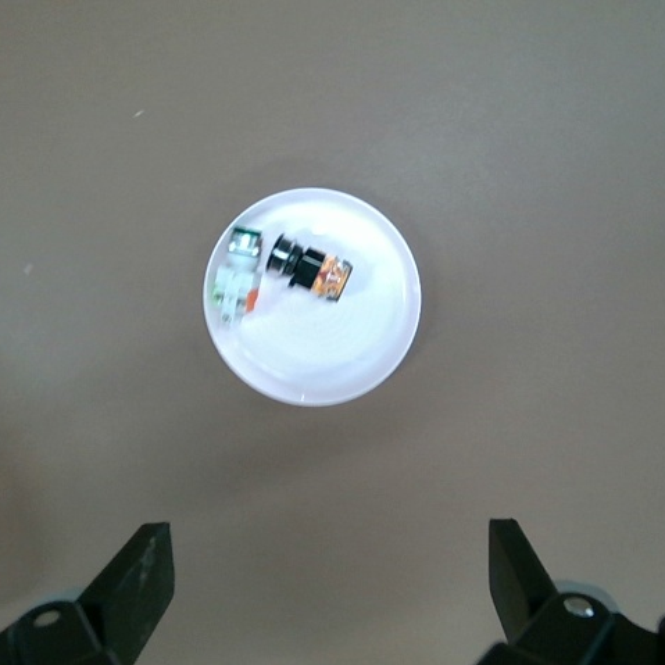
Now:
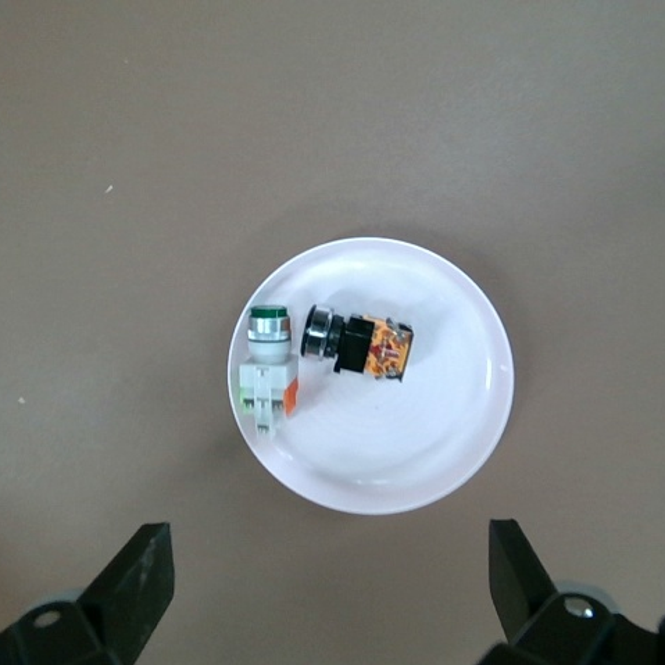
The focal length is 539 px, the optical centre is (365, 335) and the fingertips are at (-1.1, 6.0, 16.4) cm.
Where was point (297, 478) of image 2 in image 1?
[244, 366]
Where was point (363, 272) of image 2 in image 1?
[323, 218]
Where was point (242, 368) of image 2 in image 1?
[219, 270]
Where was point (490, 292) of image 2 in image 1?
[414, 249]
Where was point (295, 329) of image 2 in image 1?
[264, 250]
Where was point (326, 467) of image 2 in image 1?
[269, 362]
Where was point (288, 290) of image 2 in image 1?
[264, 220]
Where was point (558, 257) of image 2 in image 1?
[468, 235]
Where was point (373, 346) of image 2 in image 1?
[321, 272]
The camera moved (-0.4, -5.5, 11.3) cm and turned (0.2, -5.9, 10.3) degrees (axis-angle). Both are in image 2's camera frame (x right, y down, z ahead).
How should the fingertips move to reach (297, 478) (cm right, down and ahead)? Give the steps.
In image 1: (244, 366)
Lens distortion: small
Without the rotation = (244, 366) rotated by (-0.2, 5.9, -10.3) degrees = (308, 383)
Shift in y = 383 - 478 = -95 px
Pixels from centre = 383 - 335 = 48 px
Depth = (focal length · move down - pixels from centre · move ahead) / shift = (539 · (-5.5) - 48 · 11.3) / (-95) = (-2964.5 - 542.4) / (-95) = -3506.9 / (-95) = 36.9 cm
Right of the camera = (x - centre x) · depth / focal length = (297 - 365) · 36.9 / 539 = -4.7 cm
Down from the camera = (y - centre y) · depth / focal length = (478 - 335) · 36.9 / 539 = 9.8 cm
Offset = (right, down, depth) - fingertips = (-4.7, 9.8, 36.9) - (-1.1, 6.0, 16.4) = (-3.6, 3.8, 20.5) cm
Would closing now pinch that exact spot? no
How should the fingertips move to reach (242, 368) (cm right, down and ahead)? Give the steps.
In image 1: (219, 270)
Lens distortion: small
Without the rotation = (219, 270) rotated by (-0.2, 5.9, -10.3) degrees = (268, 295)
Shift in y = 295 - 368 = -73 px
Pixels from centre = 295 - 335 = -40 px
Depth = (focal length · move down - pixels from centre · move ahead) / shift = (539 · (-5.5) - (-40) · 11.3) / (-73) = (-2964.5 - (-452)) / (-73) = -2512.5 / (-73) = 34.4 cm
Right of the camera = (x - centre x) · depth / focal length = (242 - 365) · 34.4 / 539 = -7.9 cm
Down from the camera = (y - centre y) · depth / focal length = (368 - 335) · 34.4 / 539 = 2.1 cm
Offset = (right, down, depth) - fingertips = (-7.9, 2.1, 34.4) - (-1.1, 6.0, 16.4) = (-6.8, -3.9, 18.0) cm
Would closing now pinch that exact spot? no
